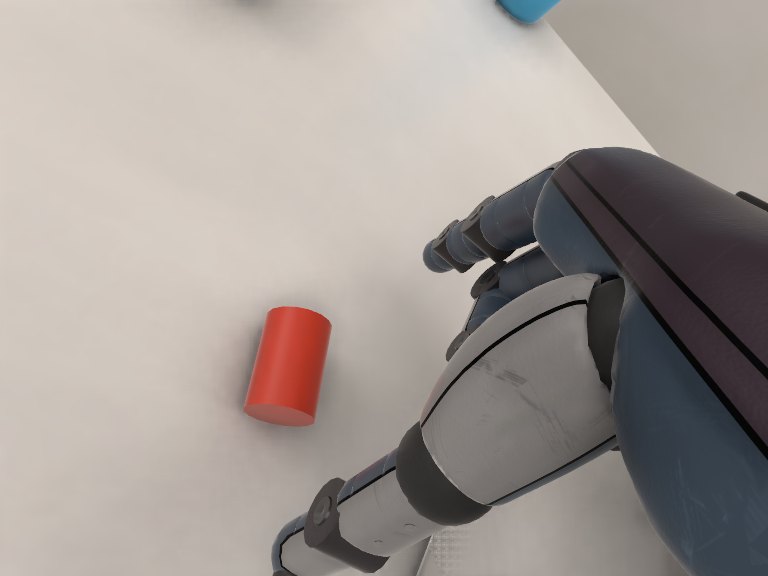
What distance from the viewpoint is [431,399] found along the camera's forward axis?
91mm

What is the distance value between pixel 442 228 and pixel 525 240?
0.128m

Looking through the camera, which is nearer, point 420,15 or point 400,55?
point 400,55

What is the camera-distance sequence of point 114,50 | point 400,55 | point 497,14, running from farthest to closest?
point 497,14 > point 400,55 > point 114,50

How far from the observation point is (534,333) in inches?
3.02

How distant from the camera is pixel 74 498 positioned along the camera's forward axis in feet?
0.464

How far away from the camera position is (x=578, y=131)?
38.4 cm

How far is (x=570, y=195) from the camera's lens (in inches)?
3.88

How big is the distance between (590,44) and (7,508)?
802mm

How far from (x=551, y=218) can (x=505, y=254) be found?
49mm

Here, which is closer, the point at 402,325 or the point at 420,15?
the point at 402,325

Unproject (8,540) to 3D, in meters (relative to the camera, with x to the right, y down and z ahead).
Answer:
(-0.088, 0.059, 0.131)

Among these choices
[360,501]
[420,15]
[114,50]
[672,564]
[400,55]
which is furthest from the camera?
[420,15]

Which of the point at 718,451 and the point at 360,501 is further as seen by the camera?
the point at 360,501

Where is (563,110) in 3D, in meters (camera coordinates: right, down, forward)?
(0.123, -0.121, 0.381)

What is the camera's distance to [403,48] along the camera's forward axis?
11.61 inches

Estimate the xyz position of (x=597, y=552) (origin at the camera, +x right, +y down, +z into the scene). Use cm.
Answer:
(5.4, 6.7, 14.1)

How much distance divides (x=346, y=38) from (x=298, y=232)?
0.116 m

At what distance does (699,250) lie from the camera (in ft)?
0.216

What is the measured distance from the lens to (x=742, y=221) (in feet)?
0.225

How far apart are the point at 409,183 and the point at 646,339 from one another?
20.5 centimetres

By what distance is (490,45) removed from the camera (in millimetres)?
352
